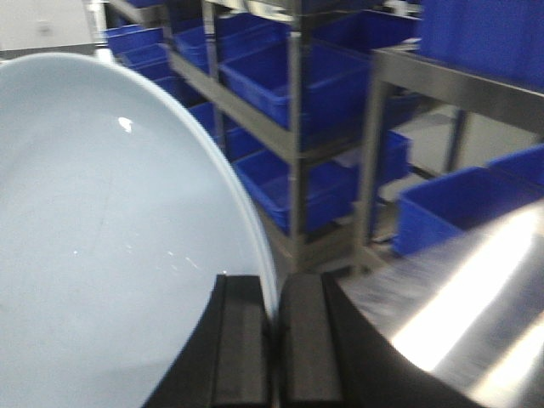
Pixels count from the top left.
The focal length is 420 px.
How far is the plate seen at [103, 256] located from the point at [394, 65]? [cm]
Measured in 3D, the distance from the plate seen at [103, 256] to the point at [394, 65] is 77.7 centimeters.

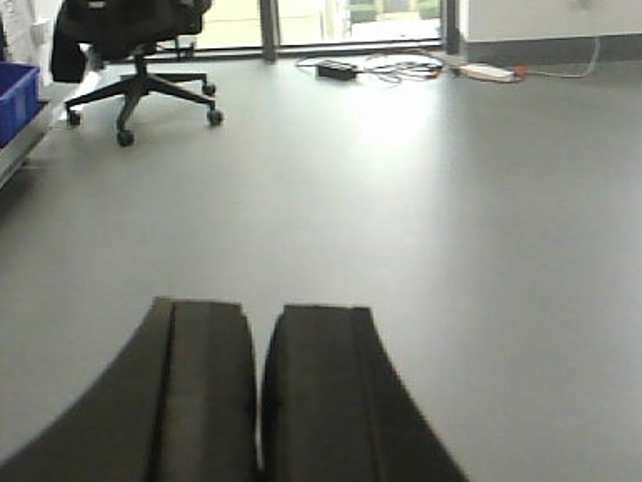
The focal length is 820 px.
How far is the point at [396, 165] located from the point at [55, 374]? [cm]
Measured in 3D, the distance from the point at [396, 165] to the point at [55, 374] is 129.2 centimeters.

